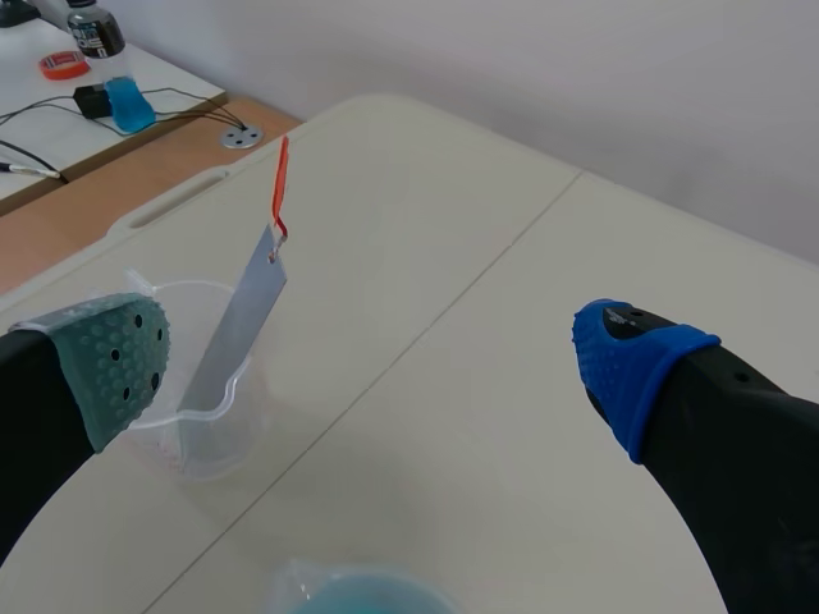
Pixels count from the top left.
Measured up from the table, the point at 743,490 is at 9 inches.
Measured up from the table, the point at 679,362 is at 9 inches.
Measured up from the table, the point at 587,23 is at 3 inches.
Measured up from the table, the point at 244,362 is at 4 inches.
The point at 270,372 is 0 inches above the table.
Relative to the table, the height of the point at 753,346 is 0 inches.
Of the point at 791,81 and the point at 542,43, the point at 542,43 is lower.
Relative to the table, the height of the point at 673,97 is 1 inch.
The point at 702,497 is 8 inches above the table.
